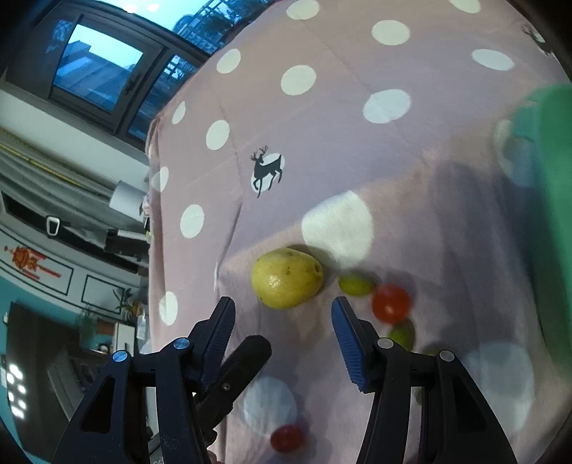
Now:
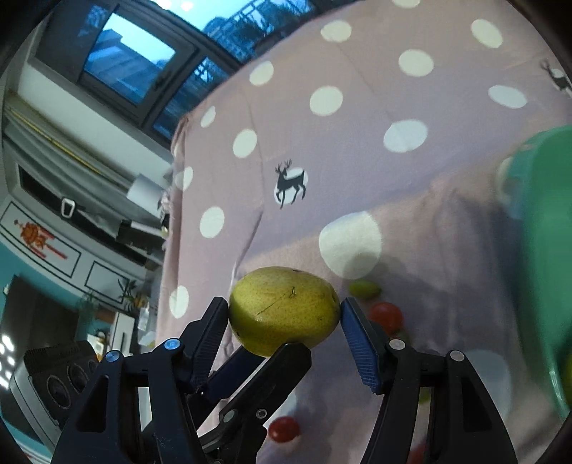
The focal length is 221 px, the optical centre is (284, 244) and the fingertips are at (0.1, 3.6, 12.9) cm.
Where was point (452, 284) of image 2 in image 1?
[457, 265]
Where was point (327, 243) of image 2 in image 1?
[311, 230]
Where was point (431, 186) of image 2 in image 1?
[422, 156]
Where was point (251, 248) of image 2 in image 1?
[232, 245]
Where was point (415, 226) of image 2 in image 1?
[409, 201]
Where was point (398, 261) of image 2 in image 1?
[393, 243]
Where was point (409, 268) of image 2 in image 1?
[406, 250]
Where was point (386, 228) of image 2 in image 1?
[376, 207]
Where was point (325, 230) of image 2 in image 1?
[307, 216]
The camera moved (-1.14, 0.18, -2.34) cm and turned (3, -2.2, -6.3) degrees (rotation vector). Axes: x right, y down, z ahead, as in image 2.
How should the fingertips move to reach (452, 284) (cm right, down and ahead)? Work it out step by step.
Same point in image 1: (457, 265)
Lens distortion: too large to triangulate
Depth by eye ≈ 12.4 cm
Right of the camera ≈ 12.2 cm
Down from the camera ≈ 2.9 cm
Offset = (right, down, depth) - fingertips = (12.2, 2.9, 12.4) - (0.1, 3.6, 12.9) = (12.1, -0.7, -0.5) cm
Between the fingers? no
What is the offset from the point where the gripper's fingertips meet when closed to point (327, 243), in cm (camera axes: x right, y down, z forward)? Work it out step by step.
Same point in image 1: (311, 230)
Lens distortion: small
Corrected for the turn = (311, 230) rotated by (-3, 2.2, 6.3) degrees = (320, 245)
Shift in x = 320 - 327 = -7 px, too small to triangulate
Depth by eye ≈ 22.2 cm
Right of the camera = (x - centre x) · depth / focal length = (327 - 284) · 22.2 / 221 = 4.3 cm
Down from the camera = (y - centre y) · depth / focal length = (243 - 244) · 22.2 / 221 = -0.1 cm
Offset = (right, down, depth) - fingertips = (4.3, -0.1, 22.2) - (0.1, 3.6, 12.9) = (4.2, -3.7, 9.3) cm
Between the fingers? no
